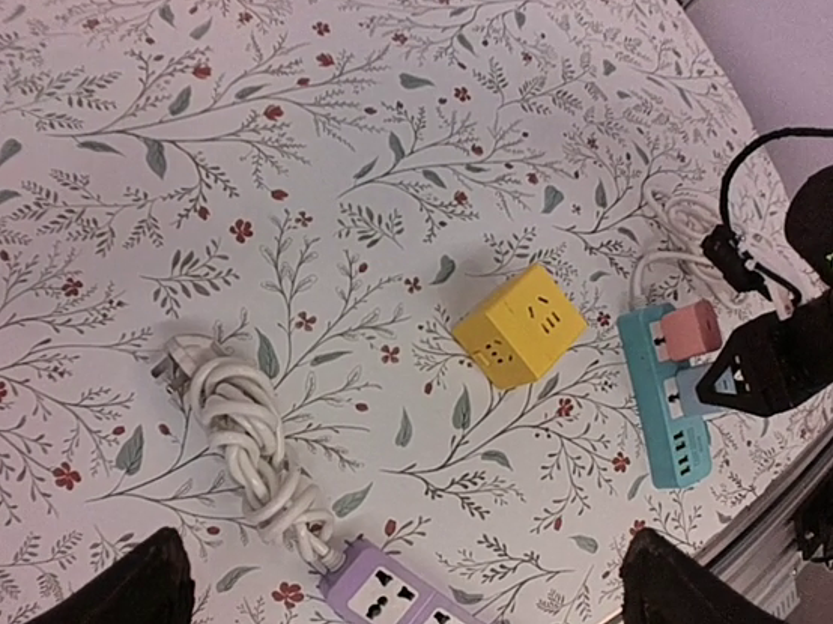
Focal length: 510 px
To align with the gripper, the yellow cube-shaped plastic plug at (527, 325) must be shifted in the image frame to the left.
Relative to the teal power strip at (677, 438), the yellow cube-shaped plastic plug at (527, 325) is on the left in the image.
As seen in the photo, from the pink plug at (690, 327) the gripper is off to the left.
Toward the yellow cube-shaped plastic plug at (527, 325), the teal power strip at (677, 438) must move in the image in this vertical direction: up.
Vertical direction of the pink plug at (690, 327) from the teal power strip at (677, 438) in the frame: up
